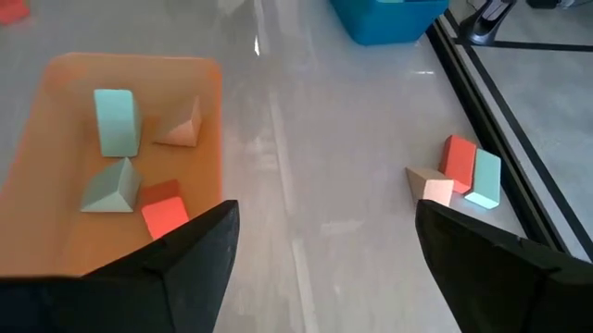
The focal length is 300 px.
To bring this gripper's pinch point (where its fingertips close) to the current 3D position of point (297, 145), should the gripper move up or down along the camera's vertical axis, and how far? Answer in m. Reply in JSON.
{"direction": "up", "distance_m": 0.040}

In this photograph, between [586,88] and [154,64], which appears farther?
[586,88]

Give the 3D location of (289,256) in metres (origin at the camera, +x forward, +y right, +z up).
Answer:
(0.254, -0.005, -0.076)

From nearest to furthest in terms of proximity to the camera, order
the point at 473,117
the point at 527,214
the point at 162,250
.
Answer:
the point at 162,250 < the point at 527,214 < the point at 473,117

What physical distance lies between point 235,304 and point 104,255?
0.352 feet

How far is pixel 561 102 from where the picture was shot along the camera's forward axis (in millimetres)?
1787

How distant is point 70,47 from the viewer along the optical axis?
31.9cm

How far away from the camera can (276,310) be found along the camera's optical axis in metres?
0.232

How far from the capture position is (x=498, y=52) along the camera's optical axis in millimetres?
1930

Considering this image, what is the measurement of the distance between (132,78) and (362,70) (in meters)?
0.263

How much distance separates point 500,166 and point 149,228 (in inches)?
14.12

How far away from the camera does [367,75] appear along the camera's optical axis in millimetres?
381

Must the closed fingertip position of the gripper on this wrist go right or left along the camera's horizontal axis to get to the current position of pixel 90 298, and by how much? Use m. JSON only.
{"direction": "left", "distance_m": 0.039}

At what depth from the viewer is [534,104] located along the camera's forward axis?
1.730 meters

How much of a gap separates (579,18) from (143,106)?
3330mm

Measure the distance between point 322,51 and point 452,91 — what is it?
17.9 cm

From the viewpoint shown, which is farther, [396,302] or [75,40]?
[75,40]

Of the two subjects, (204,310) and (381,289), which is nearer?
(204,310)

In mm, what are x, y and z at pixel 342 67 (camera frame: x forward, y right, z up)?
(380, 59, 125)

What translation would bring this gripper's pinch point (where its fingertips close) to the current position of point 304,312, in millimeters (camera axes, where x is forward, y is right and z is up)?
(125, -4, -96)

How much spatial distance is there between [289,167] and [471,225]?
221 mm

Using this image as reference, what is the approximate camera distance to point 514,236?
0.075 m

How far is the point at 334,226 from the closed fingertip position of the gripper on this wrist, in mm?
171

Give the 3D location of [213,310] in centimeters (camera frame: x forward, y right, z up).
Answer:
(8.4, -2.3, -4.1)

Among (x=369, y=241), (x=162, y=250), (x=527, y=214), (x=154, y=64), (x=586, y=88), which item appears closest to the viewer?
(x=162, y=250)

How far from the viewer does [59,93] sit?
0.753ft

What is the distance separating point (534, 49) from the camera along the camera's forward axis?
2.020m
